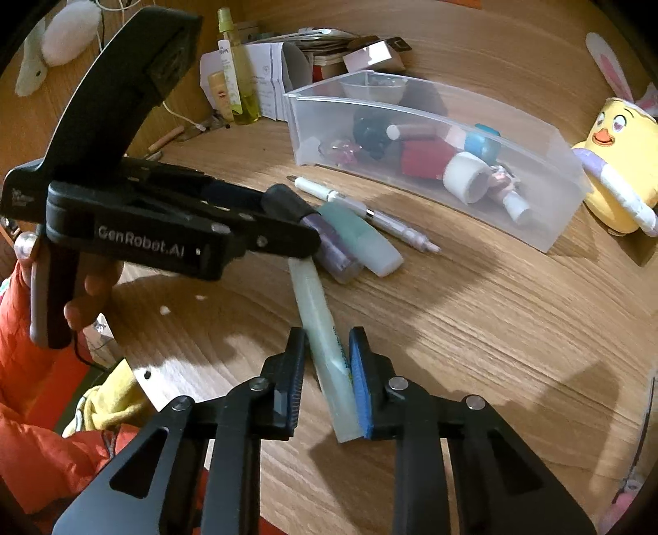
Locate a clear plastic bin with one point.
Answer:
(550, 230)

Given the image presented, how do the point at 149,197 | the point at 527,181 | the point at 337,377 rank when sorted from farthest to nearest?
the point at 527,181, the point at 337,377, the point at 149,197

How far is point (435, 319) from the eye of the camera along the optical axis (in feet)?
0.437

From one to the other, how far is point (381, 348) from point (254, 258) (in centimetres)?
10.4

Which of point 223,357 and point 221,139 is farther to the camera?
point 221,139

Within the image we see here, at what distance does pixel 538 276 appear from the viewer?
0.461 feet

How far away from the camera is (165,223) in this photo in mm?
72

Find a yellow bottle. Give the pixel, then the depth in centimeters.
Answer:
[239,77], 29.0 centimeters

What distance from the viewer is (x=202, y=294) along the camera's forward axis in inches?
6.20

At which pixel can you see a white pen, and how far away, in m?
(387, 224), 0.170 m

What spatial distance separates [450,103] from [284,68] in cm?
22.1

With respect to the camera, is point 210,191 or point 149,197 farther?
point 210,191

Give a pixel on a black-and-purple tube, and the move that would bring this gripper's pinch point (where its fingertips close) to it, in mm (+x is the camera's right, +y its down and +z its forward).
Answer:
(329, 243), offset (2, -54, 19)

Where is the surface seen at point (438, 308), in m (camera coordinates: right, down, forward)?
(0.066, 0.020, 0.137)

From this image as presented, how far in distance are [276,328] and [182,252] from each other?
7.5 cm

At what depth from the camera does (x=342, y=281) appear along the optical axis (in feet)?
0.488

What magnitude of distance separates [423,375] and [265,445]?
0.086 meters

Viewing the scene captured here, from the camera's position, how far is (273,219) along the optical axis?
119 mm

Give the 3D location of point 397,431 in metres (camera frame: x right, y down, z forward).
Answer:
(0.021, 0.047, 0.062)

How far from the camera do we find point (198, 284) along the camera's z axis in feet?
0.535

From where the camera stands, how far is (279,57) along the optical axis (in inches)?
9.66

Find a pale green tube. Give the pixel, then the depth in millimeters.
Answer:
(324,341), 114 millimeters

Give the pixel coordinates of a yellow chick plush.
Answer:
(617,161)
